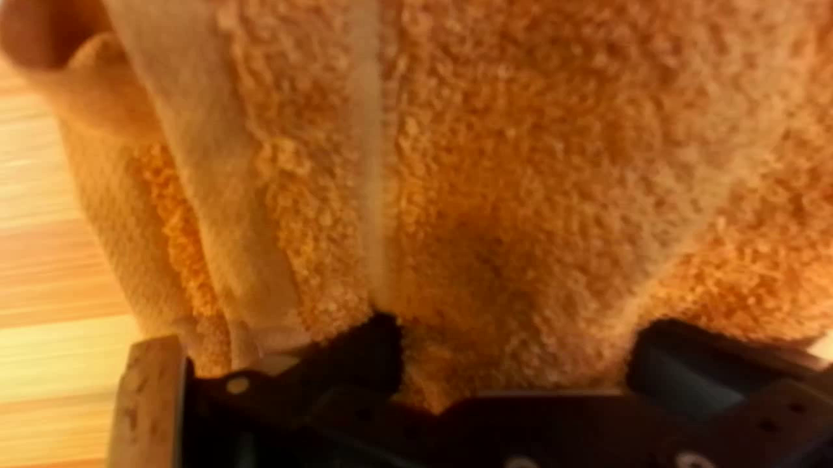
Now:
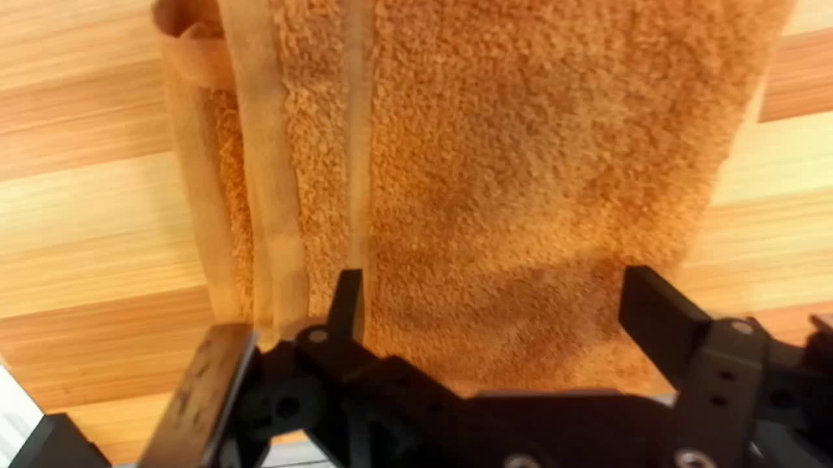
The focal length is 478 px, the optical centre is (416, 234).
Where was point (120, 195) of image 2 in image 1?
[31, 363]
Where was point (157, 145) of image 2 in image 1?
[75, 314]
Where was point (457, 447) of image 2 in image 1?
on the gripper
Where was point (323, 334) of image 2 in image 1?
on the gripper
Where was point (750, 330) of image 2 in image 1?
on the gripper
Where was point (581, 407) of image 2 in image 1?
on the gripper
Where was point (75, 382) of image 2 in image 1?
out of view
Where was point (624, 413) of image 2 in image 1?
on the gripper
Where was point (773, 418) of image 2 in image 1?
on the gripper
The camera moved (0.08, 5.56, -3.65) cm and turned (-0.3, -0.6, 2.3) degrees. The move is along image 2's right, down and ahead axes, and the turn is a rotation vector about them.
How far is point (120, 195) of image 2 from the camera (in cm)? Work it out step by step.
Match in image 1: (31, 363)
Lens distortion: small
Corrected for the turn = (31, 363) rotated by (0.3, 0.6, -2.3) degrees = (45, 374)
Parallax in y = 374 − 195 = 179 px
Pixels from centre = 374 − 234 = 140 px
Depth = (focal length × move down − pixels from centre × move ahead) ÷ parallax = (478 × 5.56 − 140 × (-3.65)) ÷ 179 = (2657.68 − (-511)) ÷ 179 = 3168.68 ÷ 179 = 17.7 cm
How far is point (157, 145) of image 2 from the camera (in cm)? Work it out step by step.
Match in image 1: (75, 314)
Lens distortion: small
Corrected for the turn = (75, 314) rotated by (0.3, 0.6, -2.3) degrees = (86, 324)
Parallax in y = 324 − 145 = 179 px
Pixels from centre = 324 − 234 = 90 px
Depth = (focal length × move down − pixels from centre × move ahead) ÷ parallax = (478 × 5.56 − 90 × (-3.65)) ÷ 179 = (2657.68 − (-328.5)) ÷ 179 = 2986.18 ÷ 179 = 16.7 cm
